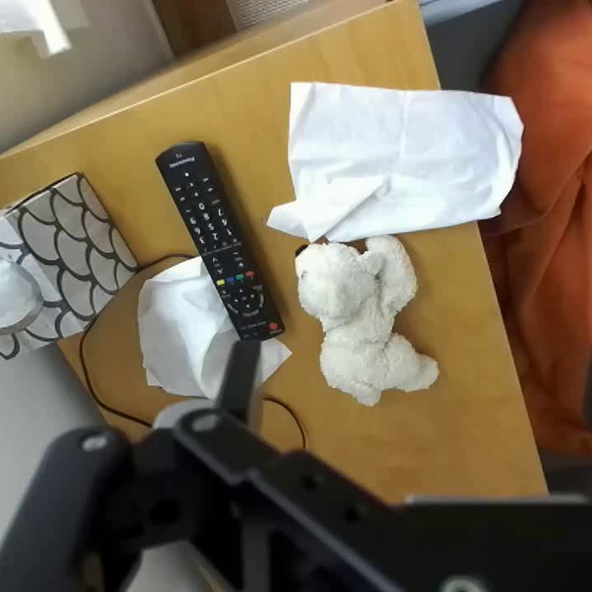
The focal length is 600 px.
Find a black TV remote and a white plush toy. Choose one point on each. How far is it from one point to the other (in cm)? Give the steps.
Black TV remote: at (184, 161), depth ≈ 54.9 cm
White plush toy: at (356, 284), depth ≈ 54.2 cm
Offset across the image ≈ 19.2 cm
Depth offset = 54.9 - 54.2 = 0.7 cm
Total distance = √(offset across the image² + depth offset²) = √(19.2² + 0.7²) = 19.2 cm
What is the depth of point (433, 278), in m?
0.594
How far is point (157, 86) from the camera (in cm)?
64.5
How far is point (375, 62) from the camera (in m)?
0.513
